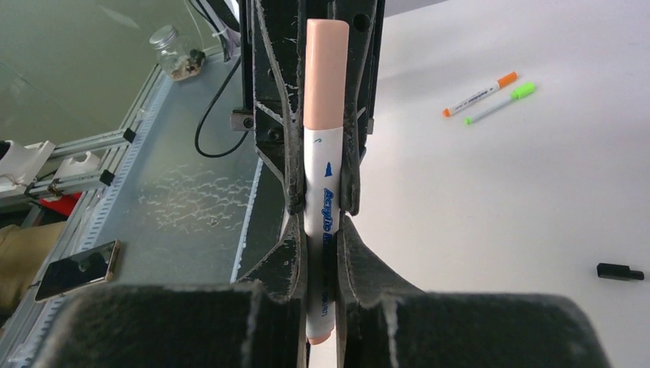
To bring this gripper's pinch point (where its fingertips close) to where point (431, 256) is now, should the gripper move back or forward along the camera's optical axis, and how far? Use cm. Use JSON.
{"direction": "forward", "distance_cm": 25.0}

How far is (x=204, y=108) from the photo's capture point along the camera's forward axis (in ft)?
2.462

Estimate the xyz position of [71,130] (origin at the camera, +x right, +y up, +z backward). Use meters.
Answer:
(-1.290, 0.269, -1.646)

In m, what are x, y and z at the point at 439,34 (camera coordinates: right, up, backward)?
(0.209, 0.279, -0.615)

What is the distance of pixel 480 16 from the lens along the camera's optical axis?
603 mm

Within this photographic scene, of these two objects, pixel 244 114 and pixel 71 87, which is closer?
pixel 244 114

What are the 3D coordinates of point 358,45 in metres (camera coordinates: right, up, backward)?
(0.012, 0.056, -0.132)

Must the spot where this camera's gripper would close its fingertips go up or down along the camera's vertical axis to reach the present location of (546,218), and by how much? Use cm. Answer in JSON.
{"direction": "down", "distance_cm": 2.3}

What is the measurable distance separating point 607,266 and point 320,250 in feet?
1.200

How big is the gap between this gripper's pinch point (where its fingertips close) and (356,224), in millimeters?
314

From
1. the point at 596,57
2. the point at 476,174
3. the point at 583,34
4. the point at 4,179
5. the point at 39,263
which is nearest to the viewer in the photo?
the point at 476,174

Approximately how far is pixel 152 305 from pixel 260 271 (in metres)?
0.054

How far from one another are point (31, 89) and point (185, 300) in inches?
79.25

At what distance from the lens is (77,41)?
1418 millimetres

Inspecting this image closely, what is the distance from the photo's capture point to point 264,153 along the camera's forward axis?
0.160 m

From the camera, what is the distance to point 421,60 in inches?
23.29

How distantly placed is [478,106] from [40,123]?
6.444ft

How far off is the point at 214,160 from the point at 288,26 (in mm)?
543

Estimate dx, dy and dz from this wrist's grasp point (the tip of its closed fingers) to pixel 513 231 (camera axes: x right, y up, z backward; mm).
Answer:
(218, -38, -233)

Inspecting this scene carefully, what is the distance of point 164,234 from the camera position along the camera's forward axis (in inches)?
22.56

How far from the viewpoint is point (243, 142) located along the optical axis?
2.081ft

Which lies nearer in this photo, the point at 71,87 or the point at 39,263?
the point at 39,263

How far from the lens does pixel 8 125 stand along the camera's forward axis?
156.3 cm

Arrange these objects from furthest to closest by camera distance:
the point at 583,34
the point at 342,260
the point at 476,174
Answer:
the point at 583,34 > the point at 476,174 > the point at 342,260

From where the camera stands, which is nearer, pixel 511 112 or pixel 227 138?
pixel 511 112

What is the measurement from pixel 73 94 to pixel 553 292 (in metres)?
1.934

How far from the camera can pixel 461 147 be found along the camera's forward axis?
468 mm
